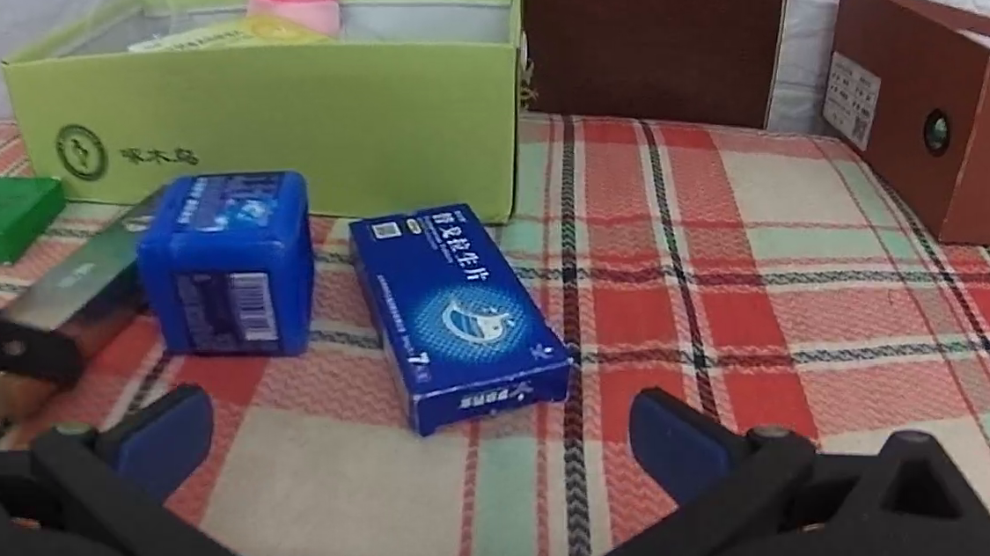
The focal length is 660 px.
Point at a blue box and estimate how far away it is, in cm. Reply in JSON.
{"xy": [467, 342], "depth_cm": 21.9}
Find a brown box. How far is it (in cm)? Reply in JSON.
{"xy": [932, 72], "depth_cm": 26.7}
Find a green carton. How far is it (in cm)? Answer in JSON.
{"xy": [394, 115], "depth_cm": 28.0}
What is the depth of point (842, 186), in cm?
32.1
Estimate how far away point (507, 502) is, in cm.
18.3
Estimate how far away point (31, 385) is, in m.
0.200
